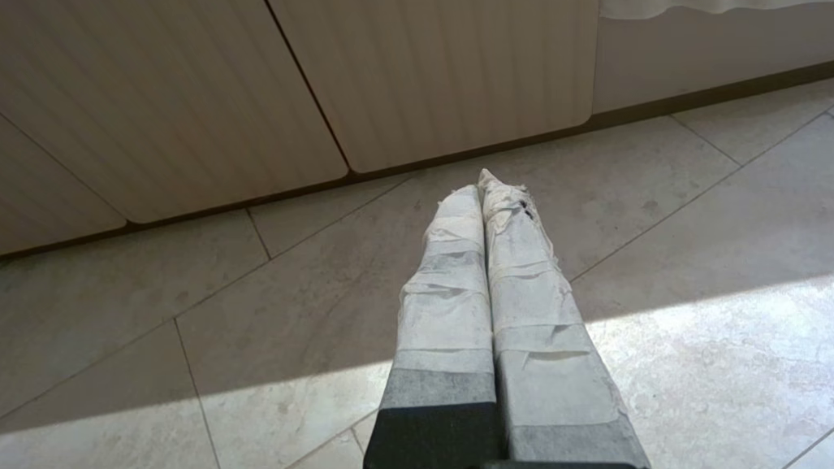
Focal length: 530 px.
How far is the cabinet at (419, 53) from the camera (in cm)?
75.4
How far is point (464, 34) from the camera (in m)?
0.710
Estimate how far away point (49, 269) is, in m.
0.994
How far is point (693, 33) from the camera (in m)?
0.778
